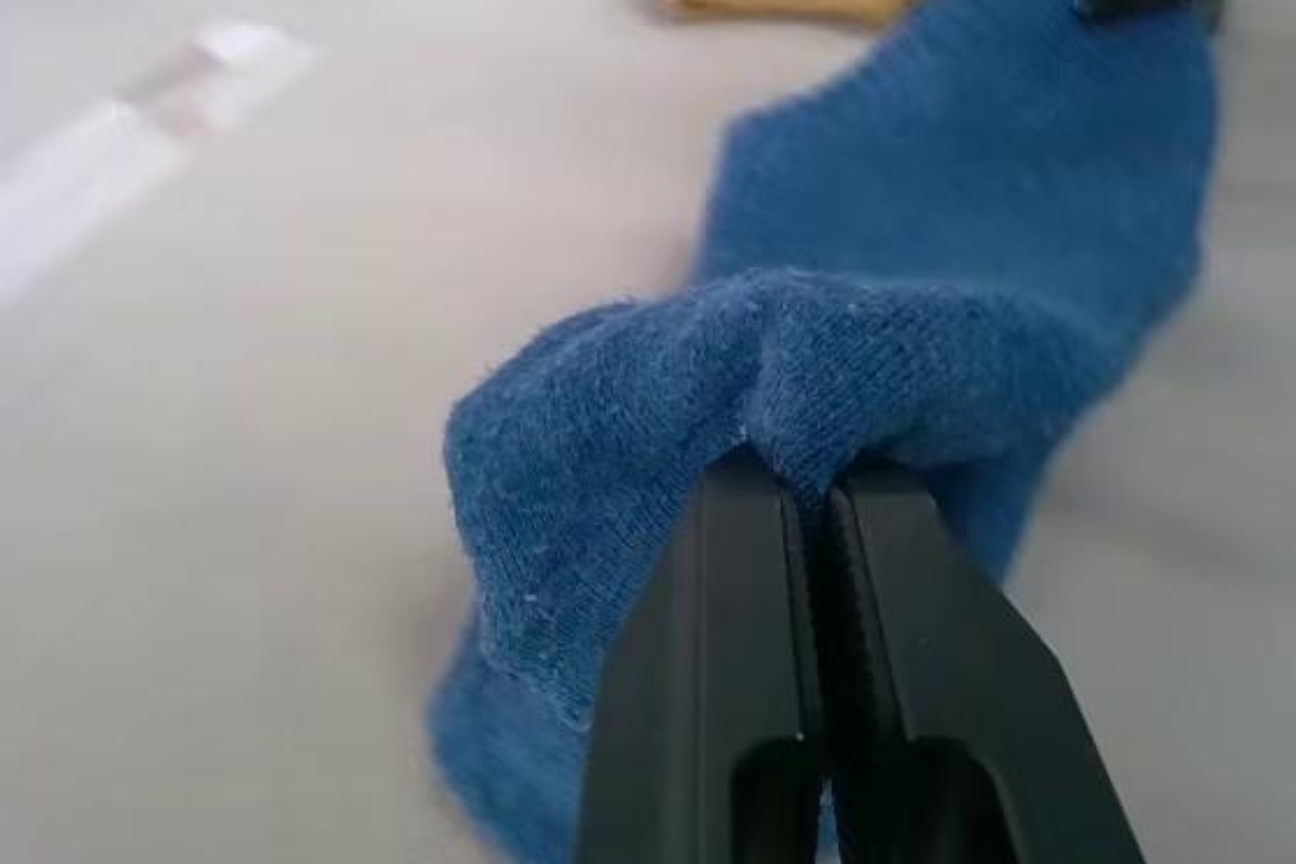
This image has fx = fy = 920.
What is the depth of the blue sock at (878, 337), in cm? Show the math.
Real span ~ 17.5 cm
Opposite edges: (446, 777), (1192, 18)
Apparent span = sqrt((1192 - 446)**2 + (777 - 18)**2) = 1064 px
Distance from the camera = focal length * real span / apparent span = 920 * 17.5 / 1064 = 15.1 cm
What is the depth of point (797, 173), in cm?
17.4
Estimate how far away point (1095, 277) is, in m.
0.155
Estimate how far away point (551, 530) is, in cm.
10.9
